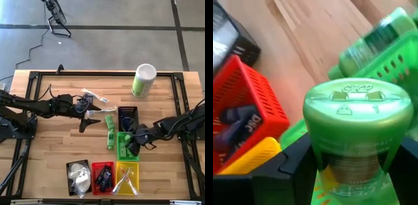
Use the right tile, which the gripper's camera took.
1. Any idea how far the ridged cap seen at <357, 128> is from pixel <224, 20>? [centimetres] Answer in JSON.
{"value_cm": 31.3}
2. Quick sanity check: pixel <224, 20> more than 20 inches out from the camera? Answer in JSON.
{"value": false}
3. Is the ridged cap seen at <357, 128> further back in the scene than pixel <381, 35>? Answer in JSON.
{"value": false}
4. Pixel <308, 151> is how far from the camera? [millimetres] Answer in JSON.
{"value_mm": 75}
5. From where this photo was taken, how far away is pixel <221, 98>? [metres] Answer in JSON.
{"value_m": 0.284}
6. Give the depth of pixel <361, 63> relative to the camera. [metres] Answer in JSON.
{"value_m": 0.176}
